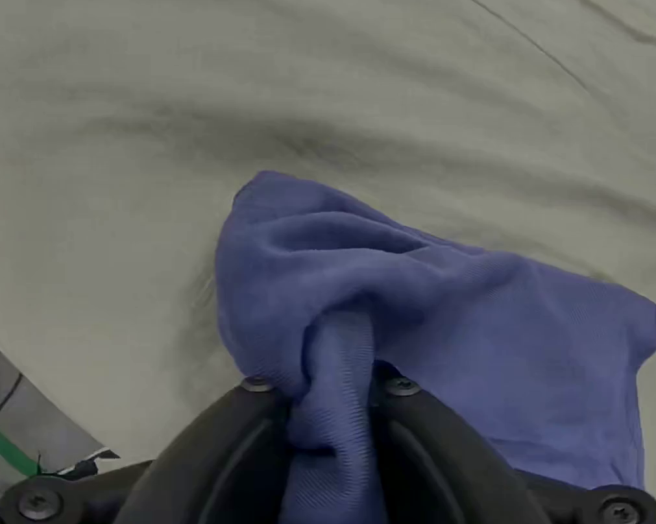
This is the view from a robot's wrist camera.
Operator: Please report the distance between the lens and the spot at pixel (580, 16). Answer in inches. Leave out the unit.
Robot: 13.1
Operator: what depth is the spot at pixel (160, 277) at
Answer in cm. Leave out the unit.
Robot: 17.9
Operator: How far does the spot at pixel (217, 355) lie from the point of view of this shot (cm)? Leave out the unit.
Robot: 18.0
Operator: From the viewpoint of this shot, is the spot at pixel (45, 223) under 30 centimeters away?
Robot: Yes.
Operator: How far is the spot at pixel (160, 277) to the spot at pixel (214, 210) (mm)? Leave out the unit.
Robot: 45
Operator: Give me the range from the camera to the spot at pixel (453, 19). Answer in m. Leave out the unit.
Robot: 0.248
